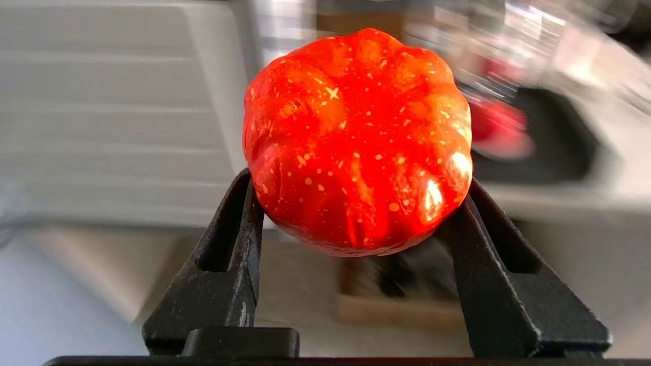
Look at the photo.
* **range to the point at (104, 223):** 0.487 m
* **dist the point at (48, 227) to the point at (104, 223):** 0.091 m
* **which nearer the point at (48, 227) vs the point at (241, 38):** the point at (241, 38)
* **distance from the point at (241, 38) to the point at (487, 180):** 0.396 m
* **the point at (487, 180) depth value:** 0.495 m
